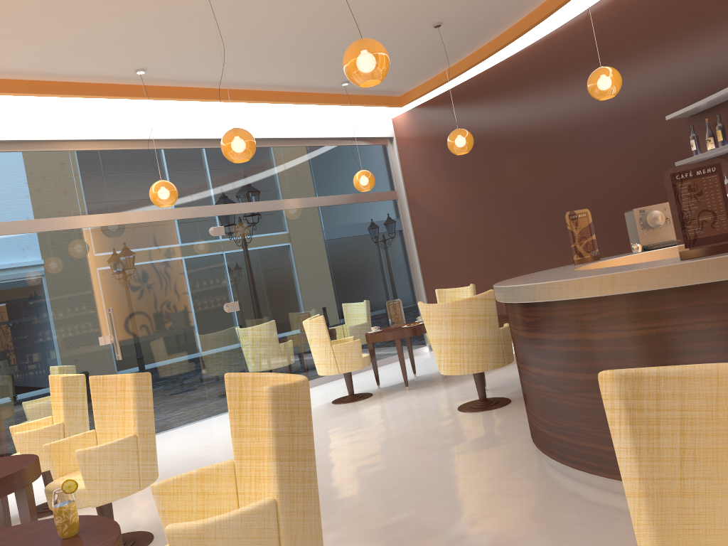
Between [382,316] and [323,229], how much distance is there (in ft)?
5.33

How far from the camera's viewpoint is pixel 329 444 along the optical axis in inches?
208

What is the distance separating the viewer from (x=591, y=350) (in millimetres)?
3093

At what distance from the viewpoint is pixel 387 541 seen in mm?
3111

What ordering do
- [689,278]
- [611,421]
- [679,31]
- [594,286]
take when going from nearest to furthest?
[611,421], [689,278], [594,286], [679,31]

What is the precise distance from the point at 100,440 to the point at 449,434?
8.22ft

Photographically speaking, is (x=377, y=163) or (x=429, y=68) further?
(x=377, y=163)

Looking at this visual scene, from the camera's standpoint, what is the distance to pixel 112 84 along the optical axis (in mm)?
7042

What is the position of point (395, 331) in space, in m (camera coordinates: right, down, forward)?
(0.36, 0.66, 7.09)

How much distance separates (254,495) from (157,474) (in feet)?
5.22

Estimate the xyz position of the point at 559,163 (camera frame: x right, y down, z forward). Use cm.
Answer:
(241, -135, 775)

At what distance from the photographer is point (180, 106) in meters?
7.88

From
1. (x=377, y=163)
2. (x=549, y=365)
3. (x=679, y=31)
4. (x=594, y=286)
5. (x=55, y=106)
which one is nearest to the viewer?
(x=594, y=286)

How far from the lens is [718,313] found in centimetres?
266

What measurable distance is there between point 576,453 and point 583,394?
36 centimetres

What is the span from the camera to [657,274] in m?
2.74

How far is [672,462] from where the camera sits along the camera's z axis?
3.83 ft

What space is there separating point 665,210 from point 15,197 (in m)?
6.38

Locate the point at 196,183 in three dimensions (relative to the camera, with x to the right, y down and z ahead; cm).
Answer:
(-214, -114, 806)

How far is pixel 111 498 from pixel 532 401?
2451 mm

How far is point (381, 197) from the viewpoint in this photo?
9926 mm

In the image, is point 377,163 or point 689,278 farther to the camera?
point 377,163

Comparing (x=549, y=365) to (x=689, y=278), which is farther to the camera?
(x=549, y=365)
